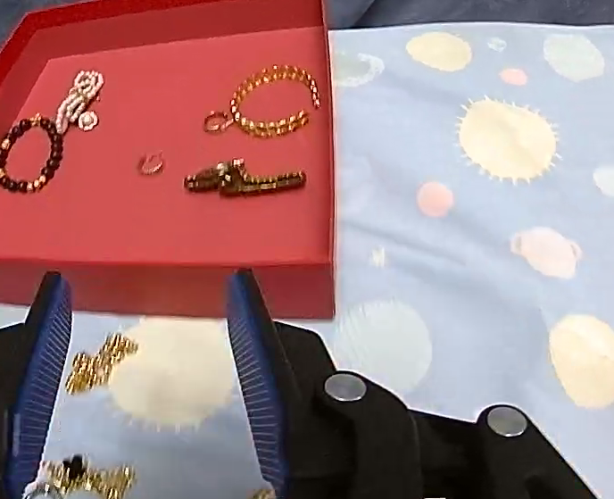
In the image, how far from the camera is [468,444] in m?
0.085

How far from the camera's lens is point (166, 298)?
0.243 meters

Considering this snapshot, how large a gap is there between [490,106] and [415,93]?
5.0cm

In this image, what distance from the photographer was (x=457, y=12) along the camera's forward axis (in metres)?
0.737

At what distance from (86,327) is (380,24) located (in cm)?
65.5

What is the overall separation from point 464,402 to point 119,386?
15.5 cm

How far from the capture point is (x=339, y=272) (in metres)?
0.271

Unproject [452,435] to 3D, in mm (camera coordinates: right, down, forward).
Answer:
(25, 31, 87)

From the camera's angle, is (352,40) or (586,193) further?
(352,40)

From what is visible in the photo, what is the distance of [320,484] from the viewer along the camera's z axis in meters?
0.075

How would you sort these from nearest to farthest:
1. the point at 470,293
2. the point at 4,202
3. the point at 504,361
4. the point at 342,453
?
the point at 342,453 < the point at 504,361 < the point at 470,293 < the point at 4,202

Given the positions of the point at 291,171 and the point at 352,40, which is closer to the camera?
the point at 291,171

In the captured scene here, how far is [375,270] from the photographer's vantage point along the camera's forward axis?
0.270 metres

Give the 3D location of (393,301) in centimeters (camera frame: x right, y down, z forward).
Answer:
(4.2, 2.5, 26.0)

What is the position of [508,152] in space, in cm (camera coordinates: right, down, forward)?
(12.1, -5.0, 30.6)

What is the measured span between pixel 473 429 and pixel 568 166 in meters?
0.255

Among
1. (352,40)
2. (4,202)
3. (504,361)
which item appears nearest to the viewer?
(504,361)

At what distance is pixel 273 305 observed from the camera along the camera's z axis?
24.4 centimetres

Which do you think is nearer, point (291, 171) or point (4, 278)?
point (4, 278)

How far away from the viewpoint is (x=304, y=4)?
369 millimetres

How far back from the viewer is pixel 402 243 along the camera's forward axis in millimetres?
277

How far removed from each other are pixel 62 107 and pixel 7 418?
0.321 meters

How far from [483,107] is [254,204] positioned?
0.517 feet
